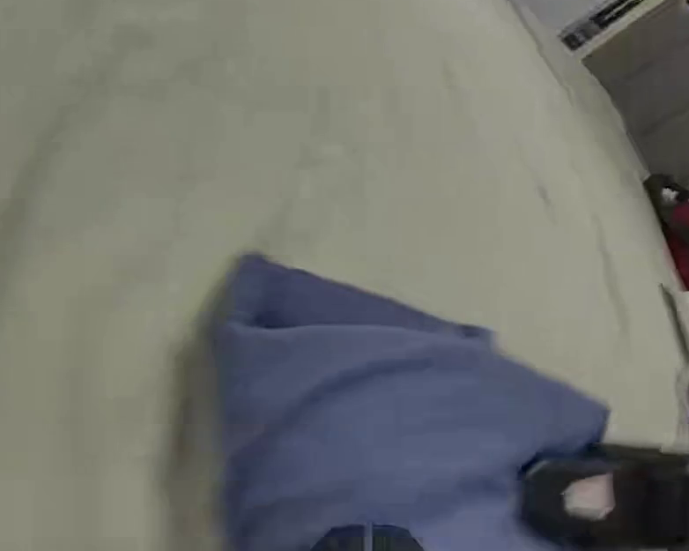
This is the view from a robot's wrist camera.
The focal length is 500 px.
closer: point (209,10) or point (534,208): point (209,10)
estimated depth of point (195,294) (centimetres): 17
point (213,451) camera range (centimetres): 15
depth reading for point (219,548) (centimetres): 13
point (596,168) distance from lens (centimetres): 68
